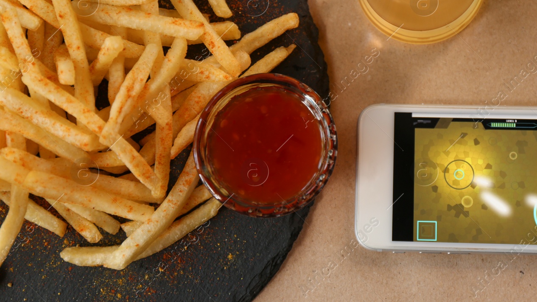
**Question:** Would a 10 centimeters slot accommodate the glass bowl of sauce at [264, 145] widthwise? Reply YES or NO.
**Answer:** YES

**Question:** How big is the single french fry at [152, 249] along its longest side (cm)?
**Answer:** ~7.1 centimeters

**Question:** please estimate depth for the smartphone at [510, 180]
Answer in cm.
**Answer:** ~32.3 centimeters

